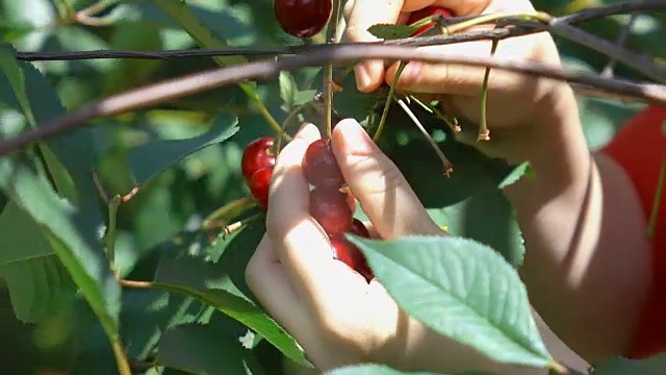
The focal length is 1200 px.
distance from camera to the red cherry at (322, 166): 0.518m
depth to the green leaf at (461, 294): 0.359m
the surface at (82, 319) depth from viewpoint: 0.554m
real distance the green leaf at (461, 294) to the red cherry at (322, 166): 0.170m
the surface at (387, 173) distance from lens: 0.498m
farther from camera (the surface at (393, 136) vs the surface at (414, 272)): The surface at (393, 136)
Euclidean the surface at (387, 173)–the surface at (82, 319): 0.163m
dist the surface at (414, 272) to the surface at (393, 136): 0.228m
